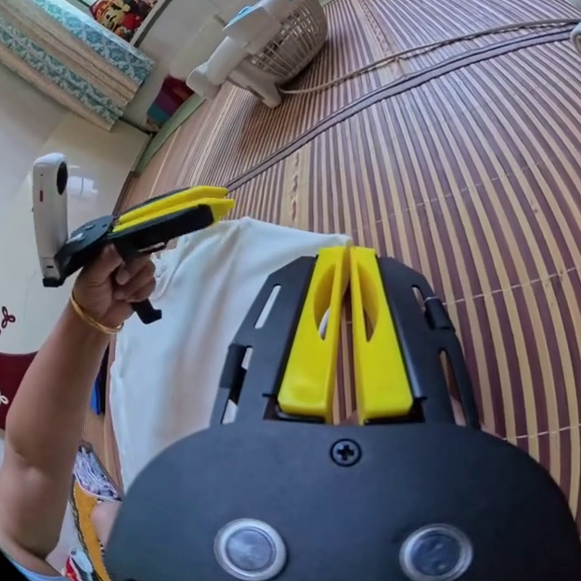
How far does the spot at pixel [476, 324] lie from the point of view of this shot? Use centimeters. 13.2
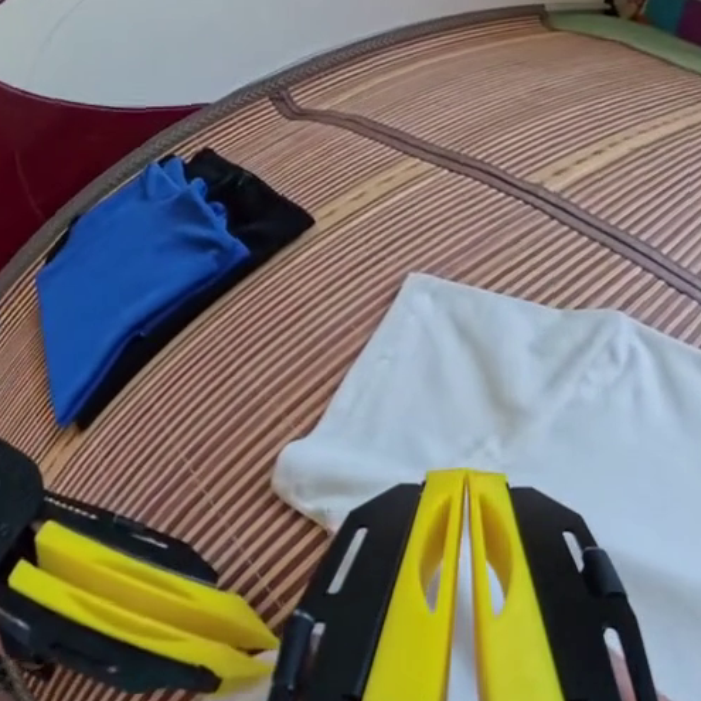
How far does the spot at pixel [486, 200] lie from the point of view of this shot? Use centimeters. 42.6
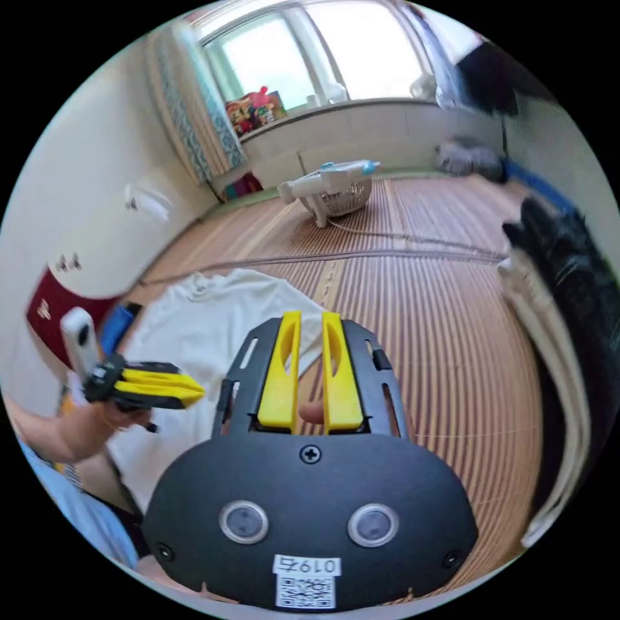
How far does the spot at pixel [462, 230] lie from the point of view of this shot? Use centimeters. 36.2
